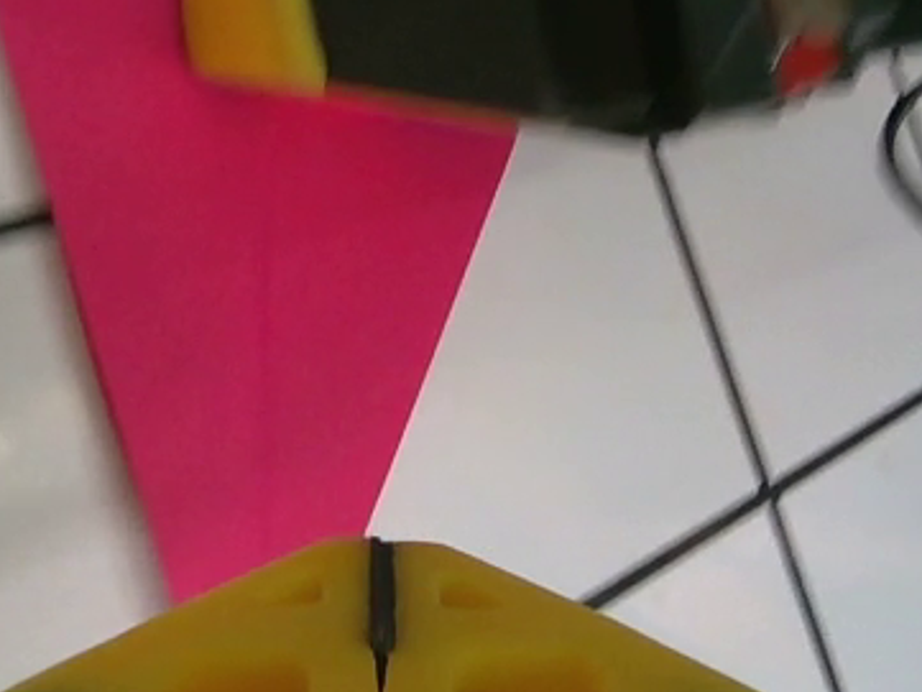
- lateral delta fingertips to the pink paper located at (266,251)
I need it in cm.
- 2.0 cm left
